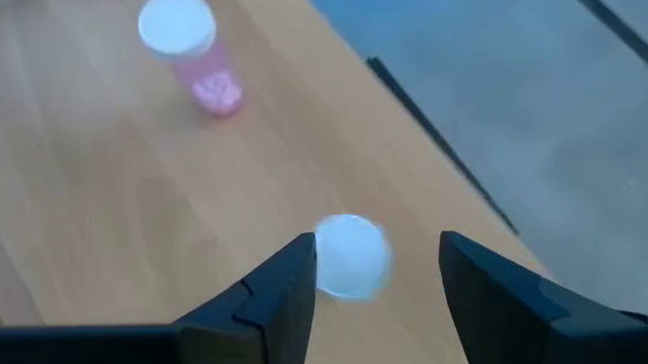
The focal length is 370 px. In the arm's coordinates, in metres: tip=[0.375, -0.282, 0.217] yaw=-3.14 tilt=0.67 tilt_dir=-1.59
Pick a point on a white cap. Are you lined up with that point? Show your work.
White cap: at (176, 23)
Going straight down, the gripper lands at: (381, 250)
Offset right in the image ≈ -0.075 m
Offset up in the image ≈ 0.082 m
Image right, in the arm's axes = (cos(yaw), sin(yaw)) = (cos(-3.14), sin(-3.14)) = (-1.000, -0.002)
Image up, in the arm's axes = (-sin(yaw), cos(yaw)) = (0.002, -1.000)
Move = offset right × image right + offset up × image up = -0.075 × (-1.000, -0.002) + 0.082 × (0.002, -1.000) = (0.075, -0.082) m
Goal = tip + move = (0.375, -0.282) + (0.075, -0.082) = (0.450, -0.364) m
Distance to move = √(0.075² + (-0.082)²) = 0.111 m
Lined up (within 0.02 m)? 0.111 ≥ 0.02, so no
